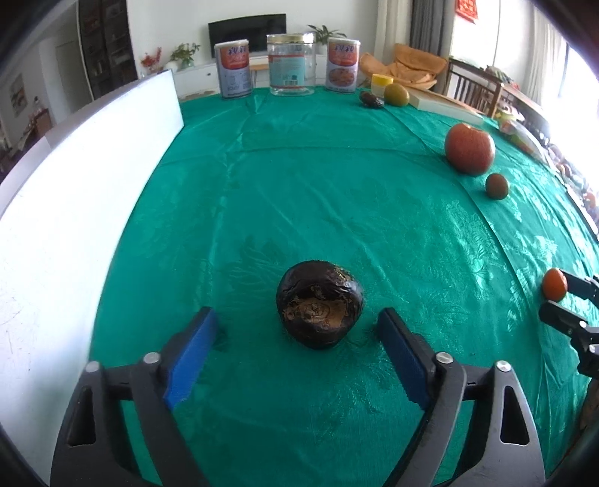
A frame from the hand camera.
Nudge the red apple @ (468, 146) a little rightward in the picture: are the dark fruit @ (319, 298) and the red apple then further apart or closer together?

Further apart.

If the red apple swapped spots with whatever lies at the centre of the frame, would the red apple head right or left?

Left.

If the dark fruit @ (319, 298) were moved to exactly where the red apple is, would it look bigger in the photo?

No.

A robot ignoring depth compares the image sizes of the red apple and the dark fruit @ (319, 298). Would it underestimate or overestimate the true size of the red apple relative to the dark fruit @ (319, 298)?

Underestimate.

